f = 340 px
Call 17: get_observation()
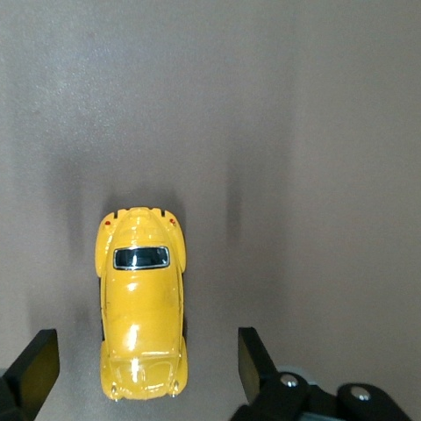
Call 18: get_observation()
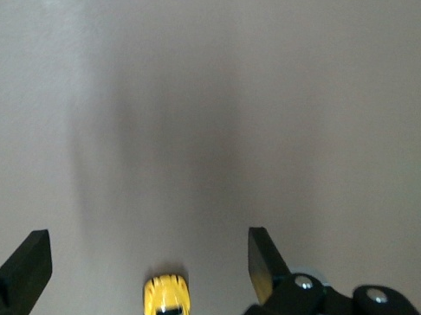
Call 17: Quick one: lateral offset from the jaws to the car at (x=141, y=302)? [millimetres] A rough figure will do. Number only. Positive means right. -3
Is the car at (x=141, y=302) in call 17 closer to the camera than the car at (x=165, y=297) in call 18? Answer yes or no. yes
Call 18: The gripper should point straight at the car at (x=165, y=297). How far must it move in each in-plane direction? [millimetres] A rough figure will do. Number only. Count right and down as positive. 5, 134
